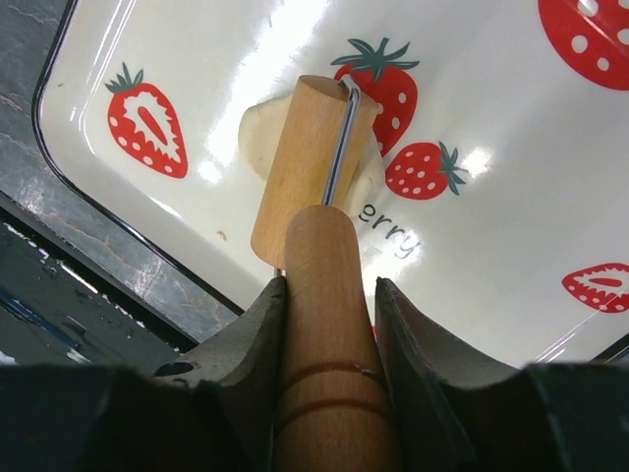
Of the two, the wooden roller at (306, 167) and the dough at (262, 122), the one nearest the camera is the wooden roller.
Of the two, the point at (190, 243) and the strawberry tray at (556, 197), the one nearest the camera is the strawberry tray at (556, 197).
Of the two, the point at (512, 357) and the point at (618, 231), the one nearest the camera is the point at (618, 231).
Of the two, the point at (513, 144) and the point at (367, 258), the one nearest the camera is the point at (513, 144).
